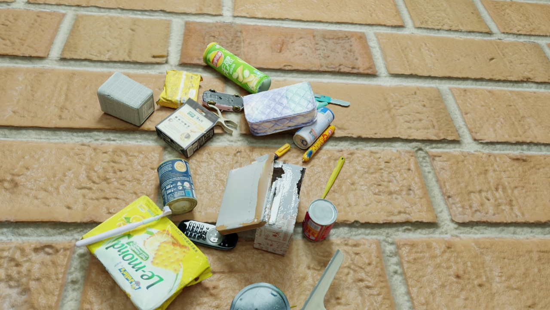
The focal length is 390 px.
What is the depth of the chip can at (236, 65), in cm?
116.8
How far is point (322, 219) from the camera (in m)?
0.855
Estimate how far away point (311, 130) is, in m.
1.054
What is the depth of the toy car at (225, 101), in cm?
111.3
